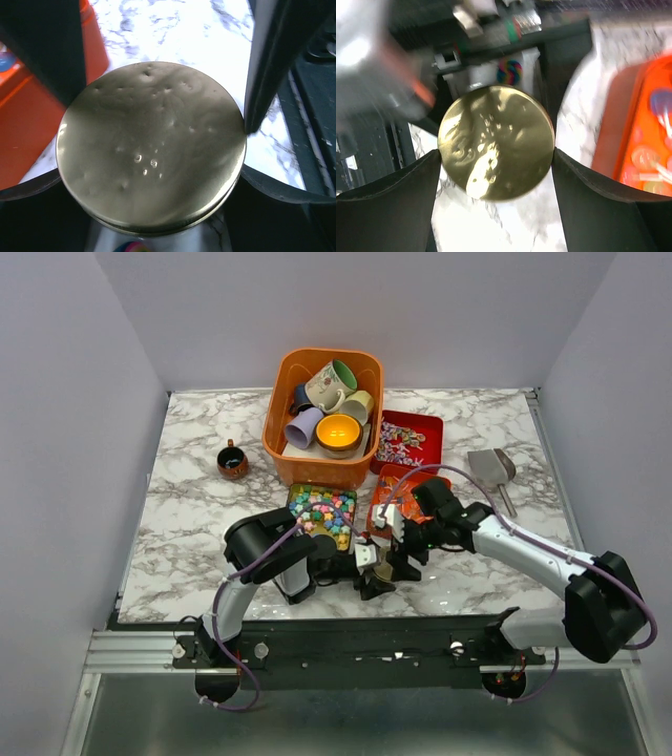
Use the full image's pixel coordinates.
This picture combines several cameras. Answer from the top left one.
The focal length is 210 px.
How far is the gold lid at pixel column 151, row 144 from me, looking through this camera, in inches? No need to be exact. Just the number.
3
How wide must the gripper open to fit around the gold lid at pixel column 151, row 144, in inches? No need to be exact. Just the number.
3
